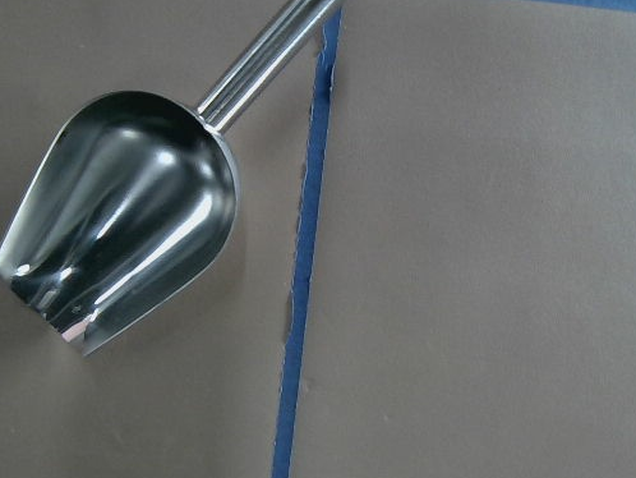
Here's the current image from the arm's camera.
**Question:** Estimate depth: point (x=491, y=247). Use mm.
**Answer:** Roughly 327 millimeters from the viewpoint.

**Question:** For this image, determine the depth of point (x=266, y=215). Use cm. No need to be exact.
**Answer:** The depth is 33 centimeters.

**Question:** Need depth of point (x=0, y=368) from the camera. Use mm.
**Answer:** It's 335 millimeters away.

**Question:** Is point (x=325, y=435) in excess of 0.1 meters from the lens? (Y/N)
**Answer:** Y

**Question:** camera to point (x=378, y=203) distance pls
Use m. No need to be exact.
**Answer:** Roughly 0.33 meters from the viewpoint.

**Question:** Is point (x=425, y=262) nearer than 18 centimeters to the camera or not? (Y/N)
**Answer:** N

